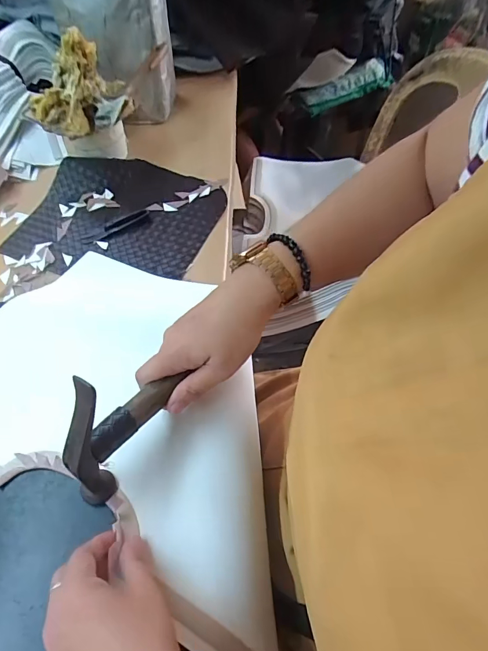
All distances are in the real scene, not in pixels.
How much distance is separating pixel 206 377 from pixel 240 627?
0.190 m

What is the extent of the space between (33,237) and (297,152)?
1.220m

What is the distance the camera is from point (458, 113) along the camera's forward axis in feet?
1.135

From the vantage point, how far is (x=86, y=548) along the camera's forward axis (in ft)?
0.817

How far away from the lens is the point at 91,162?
582 mm

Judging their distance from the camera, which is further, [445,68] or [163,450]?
[445,68]

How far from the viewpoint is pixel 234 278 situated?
0.332m

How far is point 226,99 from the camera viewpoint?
0.739m

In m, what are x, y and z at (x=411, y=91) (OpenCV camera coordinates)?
(0.308, -0.432, 0.848)

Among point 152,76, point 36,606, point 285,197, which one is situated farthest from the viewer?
point 285,197

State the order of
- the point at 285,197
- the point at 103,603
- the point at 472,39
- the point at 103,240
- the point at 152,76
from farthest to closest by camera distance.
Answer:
1. the point at 472,39
2. the point at 285,197
3. the point at 152,76
4. the point at 103,240
5. the point at 103,603

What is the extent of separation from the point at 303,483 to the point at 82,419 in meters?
0.153

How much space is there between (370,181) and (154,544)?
347 mm

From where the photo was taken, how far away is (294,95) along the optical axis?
107.5 cm

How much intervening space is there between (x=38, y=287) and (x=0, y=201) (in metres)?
0.211

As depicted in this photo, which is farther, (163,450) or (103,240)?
(103,240)

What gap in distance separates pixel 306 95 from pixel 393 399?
1.058 metres

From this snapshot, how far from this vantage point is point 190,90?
740mm

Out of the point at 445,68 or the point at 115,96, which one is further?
the point at 445,68

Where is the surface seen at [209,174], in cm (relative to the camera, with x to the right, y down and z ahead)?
(-6.7, -26.1, 72.3)

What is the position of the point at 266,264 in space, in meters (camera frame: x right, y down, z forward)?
(0.016, -0.046, 0.326)

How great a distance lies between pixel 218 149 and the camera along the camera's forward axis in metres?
0.719

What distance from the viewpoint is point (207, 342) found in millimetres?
310
